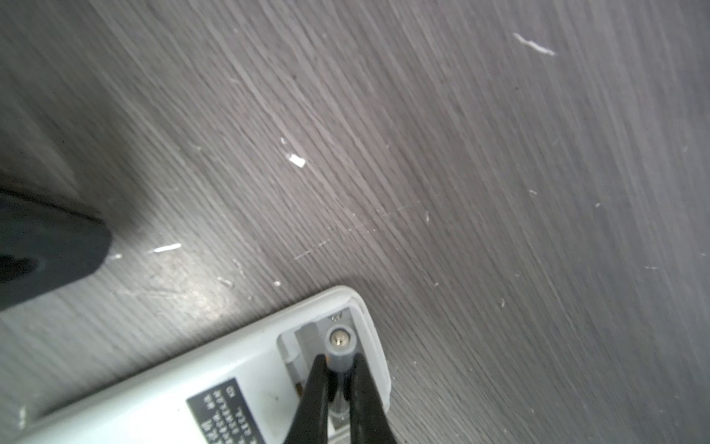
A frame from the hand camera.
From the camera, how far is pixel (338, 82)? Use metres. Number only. 0.097
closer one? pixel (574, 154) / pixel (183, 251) pixel (183, 251)
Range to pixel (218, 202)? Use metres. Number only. 0.095
